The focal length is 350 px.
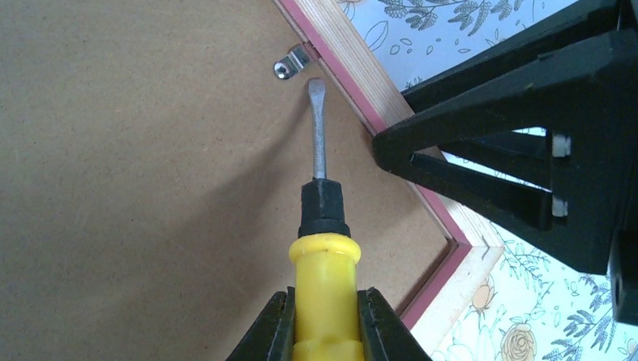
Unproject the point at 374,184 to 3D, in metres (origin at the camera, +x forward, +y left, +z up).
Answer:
(0.148, -0.023, -0.002)

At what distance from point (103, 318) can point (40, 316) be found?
0.051 feet

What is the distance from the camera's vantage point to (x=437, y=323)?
15.1 cm

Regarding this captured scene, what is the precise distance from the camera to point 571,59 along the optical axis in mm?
82

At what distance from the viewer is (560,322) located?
19.4 centimetres

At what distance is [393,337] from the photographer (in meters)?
0.064

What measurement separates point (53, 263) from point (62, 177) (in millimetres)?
25

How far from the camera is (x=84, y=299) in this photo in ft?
0.336

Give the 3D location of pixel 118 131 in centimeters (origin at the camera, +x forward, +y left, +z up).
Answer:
(10.9, 6.3, 1.5)

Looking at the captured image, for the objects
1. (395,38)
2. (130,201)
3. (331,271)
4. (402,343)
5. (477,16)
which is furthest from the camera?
(477,16)

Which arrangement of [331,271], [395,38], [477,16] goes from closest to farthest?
[331,271]
[395,38]
[477,16]

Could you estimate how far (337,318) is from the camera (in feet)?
0.237

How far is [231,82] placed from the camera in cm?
12.5

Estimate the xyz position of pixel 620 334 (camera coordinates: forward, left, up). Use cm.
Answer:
(21.5, -18.7, -9.5)

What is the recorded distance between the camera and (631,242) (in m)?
0.089

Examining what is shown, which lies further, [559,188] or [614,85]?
[559,188]

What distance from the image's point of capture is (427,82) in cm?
13.7

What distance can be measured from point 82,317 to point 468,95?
13.2cm

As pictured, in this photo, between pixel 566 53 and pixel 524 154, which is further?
pixel 524 154

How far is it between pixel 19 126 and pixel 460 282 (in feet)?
0.564

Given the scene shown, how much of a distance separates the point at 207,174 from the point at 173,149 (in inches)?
0.53

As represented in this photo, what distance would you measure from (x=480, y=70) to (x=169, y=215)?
0.383ft

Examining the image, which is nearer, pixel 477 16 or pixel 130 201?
pixel 130 201
